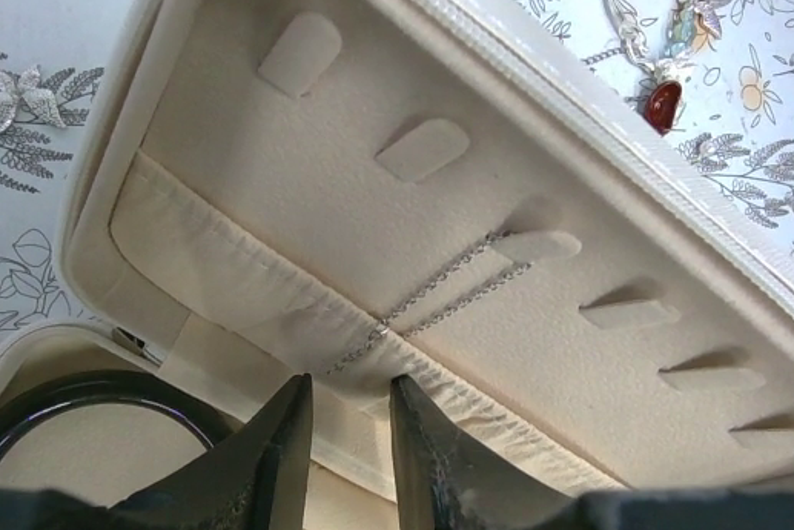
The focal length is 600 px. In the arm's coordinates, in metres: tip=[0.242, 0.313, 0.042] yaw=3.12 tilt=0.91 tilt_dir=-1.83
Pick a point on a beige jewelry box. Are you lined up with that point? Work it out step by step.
Beige jewelry box: at (352, 175)
Where the gripper would land if lowered vertically: (352, 392)
Gap right in the image: about -0.012 m
Gap up in the image: about 0.044 m
Image right, in the arm's axes = (cos(yaw), sin(yaw)) = (cos(3.12), sin(3.12)) = (-1.000, 0.022)
Image up, in the arm's axes = (-sin(yaw), cos(yaw)) = (-0.022, -1.000)
Move = gap right * image right + gap up * image up = -0.012 * (-1.000, 0.022) + 0.044 * (-0.022, -1.000) = (0.011, -0.044) m
New position = tip + move = (0.242, 0.313) + (0.011, -0.044) = (0.253, 0.269) m
Distance to move = sqrt(0.011^2 + (-0.044)^2) = 0.045 m
Lined up (within 0.02 m)? 0.045 >= 0.02, so no
